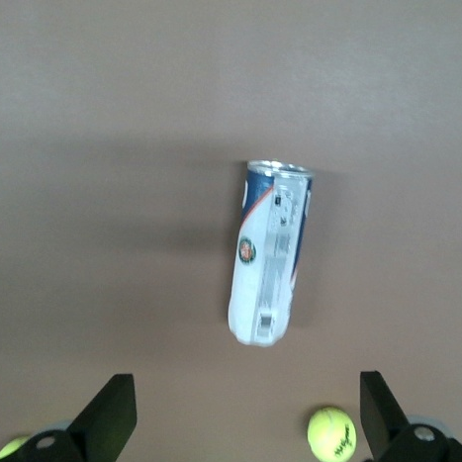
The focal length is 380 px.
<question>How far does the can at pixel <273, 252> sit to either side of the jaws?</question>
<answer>Right: 1.4 centimetres</answer>
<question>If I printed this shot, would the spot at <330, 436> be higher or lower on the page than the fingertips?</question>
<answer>Lower</answer>
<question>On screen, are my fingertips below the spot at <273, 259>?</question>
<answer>Yes</answer>
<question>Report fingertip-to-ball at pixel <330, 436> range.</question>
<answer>41.5 centimetres</answer>
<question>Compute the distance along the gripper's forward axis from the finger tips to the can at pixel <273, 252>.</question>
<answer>25.5 centimetres</answer>
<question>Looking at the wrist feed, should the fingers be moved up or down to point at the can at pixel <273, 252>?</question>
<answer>Up</answer>
